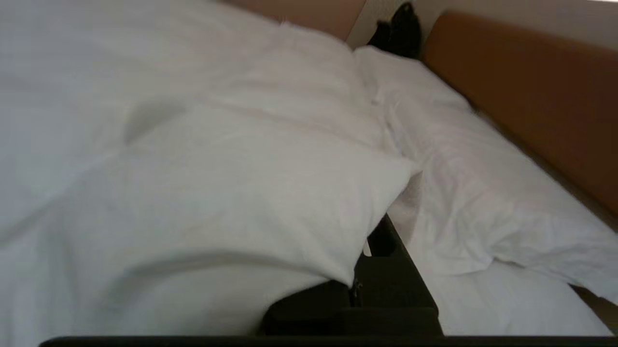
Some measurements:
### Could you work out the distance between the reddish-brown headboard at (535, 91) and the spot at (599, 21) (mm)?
225

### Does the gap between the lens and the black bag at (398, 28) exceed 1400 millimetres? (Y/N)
Y.

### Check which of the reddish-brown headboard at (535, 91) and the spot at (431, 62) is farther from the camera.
spot at (431, 62)

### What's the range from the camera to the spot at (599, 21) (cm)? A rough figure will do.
86

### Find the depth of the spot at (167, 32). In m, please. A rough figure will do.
0.98

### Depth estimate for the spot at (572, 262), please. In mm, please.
588

